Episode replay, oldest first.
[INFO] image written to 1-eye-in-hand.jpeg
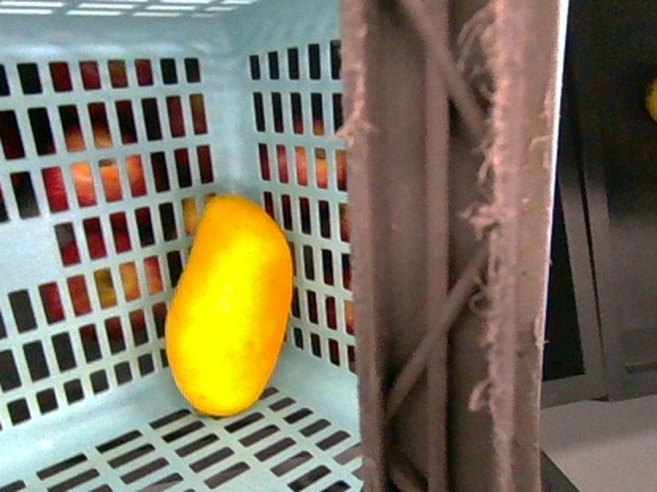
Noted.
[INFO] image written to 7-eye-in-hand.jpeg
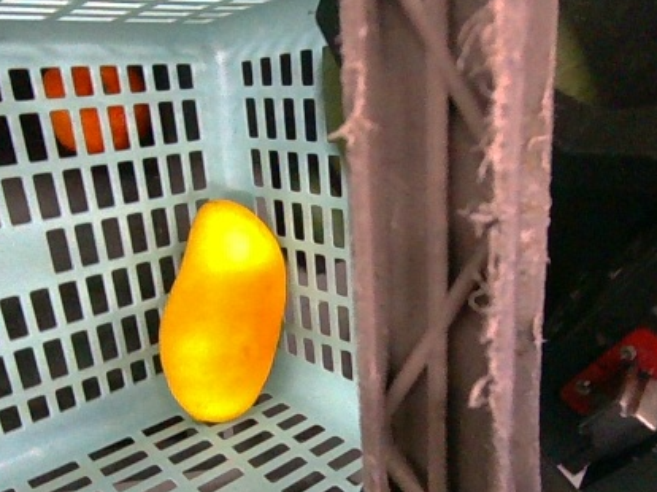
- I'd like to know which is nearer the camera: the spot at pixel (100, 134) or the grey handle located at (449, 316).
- From the camera's viewpoint, the closer of the spot at pixel (100, 134) and the grey handle located at (449, 316) is the grey handle located at (449, 316).
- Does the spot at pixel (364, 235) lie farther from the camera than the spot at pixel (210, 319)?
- No.
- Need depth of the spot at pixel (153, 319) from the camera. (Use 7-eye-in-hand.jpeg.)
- The spot at pixel (153, 319) has a depth from the camera of 0.365 metres.
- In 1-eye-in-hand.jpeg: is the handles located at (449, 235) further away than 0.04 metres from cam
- Yes.
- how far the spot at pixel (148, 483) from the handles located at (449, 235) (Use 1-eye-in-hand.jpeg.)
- Going straight from the spot at pixel (148, 483) to the handles located at (449, 235) covers 0.264 metres.
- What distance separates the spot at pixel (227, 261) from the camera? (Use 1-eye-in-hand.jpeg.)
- The camera is separated from the spot at pixel (227, 261) by 0.316 metres.
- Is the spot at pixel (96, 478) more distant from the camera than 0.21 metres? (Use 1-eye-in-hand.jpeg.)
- Yes.
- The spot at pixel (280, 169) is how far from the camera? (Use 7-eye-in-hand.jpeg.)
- The distance from the camera to the spot at pixel (280, 169) comes out to 0.341 metres.
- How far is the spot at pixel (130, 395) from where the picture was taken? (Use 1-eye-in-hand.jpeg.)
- The spot at pixel (130, 395) lies at roughly 0.341 metres from the camera.
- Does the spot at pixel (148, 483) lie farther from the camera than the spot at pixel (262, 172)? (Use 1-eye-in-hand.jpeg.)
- No.
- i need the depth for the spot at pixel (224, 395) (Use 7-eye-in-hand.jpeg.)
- The camera sees the spot at pixel (224, 395) at a depth of 0.323 metres.
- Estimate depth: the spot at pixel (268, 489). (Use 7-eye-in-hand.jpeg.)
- The depth of the spot at pixel (268, 489) is 0.303 metres.
